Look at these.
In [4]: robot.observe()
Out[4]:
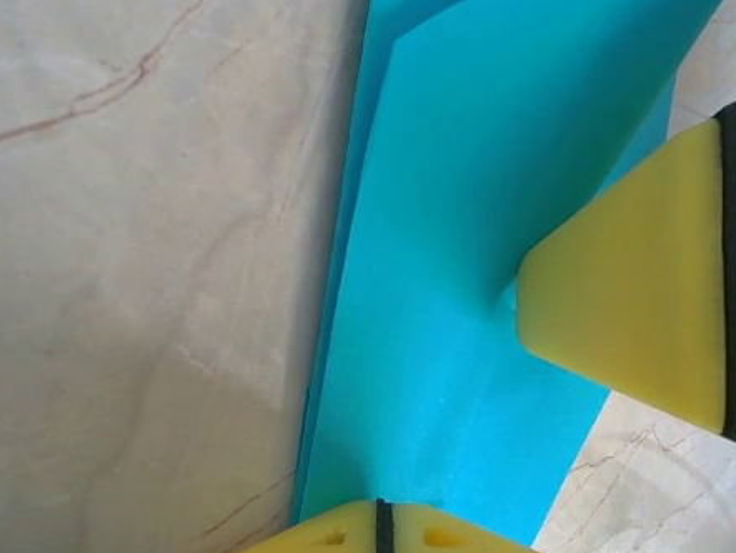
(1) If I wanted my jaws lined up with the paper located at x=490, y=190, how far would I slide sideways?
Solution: right 0.016 meters
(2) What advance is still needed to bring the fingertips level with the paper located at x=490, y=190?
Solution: about 0.029 meters
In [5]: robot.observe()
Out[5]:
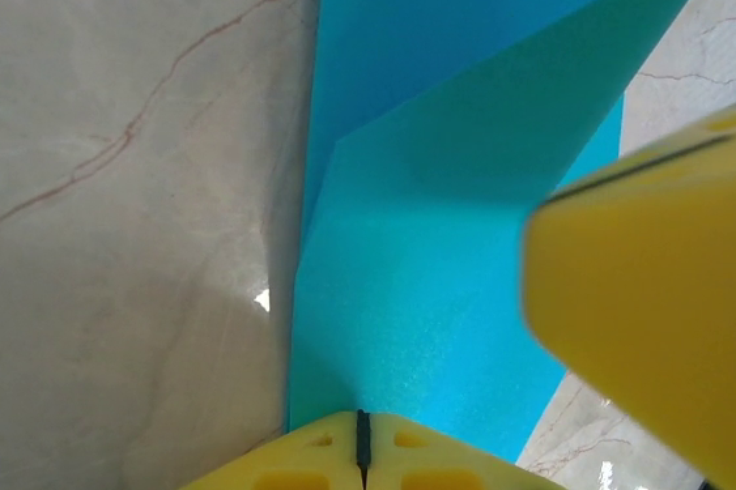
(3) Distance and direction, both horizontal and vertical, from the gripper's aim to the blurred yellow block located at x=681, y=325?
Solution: right 0.026 meters, up 0.048 meters
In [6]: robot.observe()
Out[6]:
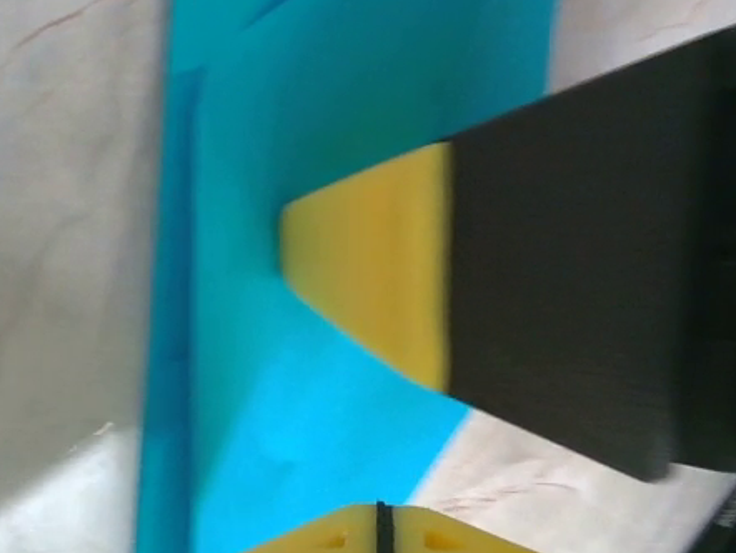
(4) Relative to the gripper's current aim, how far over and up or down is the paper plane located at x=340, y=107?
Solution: left 0.008 meters, up 0.050 meters
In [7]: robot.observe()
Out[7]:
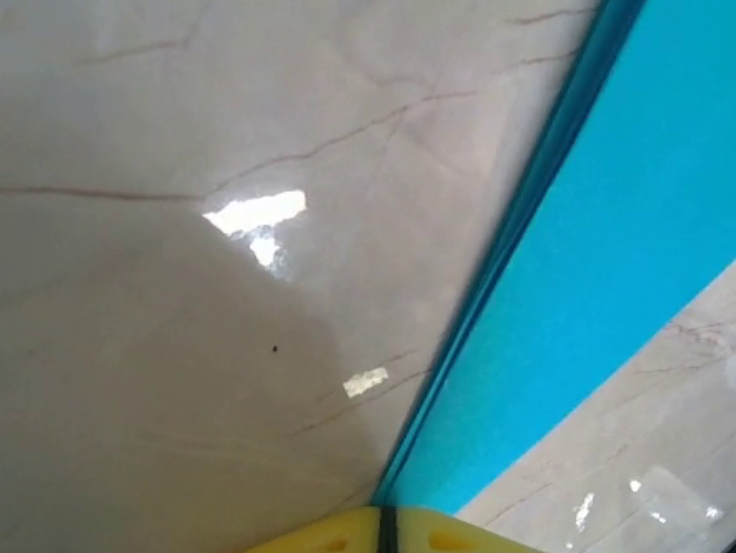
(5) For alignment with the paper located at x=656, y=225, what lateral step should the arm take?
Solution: right 0.042 meters
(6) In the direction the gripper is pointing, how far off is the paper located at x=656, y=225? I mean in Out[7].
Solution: about 0.027 meters
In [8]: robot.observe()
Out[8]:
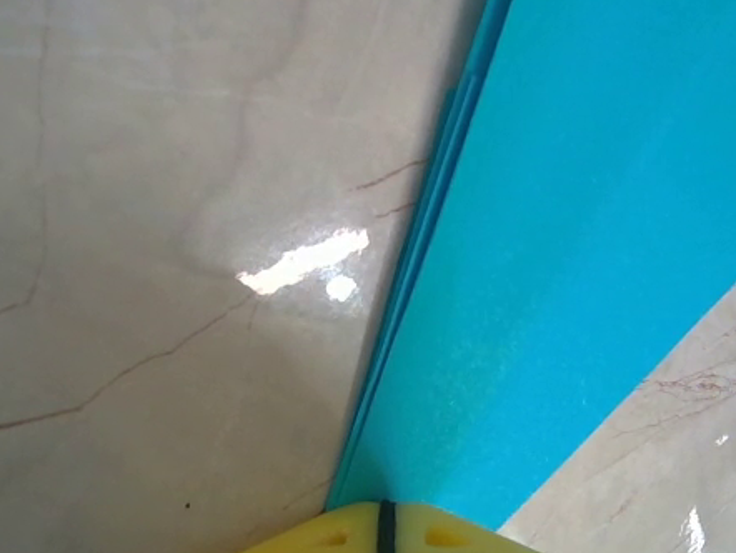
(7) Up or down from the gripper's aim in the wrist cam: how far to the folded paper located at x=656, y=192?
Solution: up 0.043 meters
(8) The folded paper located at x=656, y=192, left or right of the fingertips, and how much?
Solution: right 0.042 meters
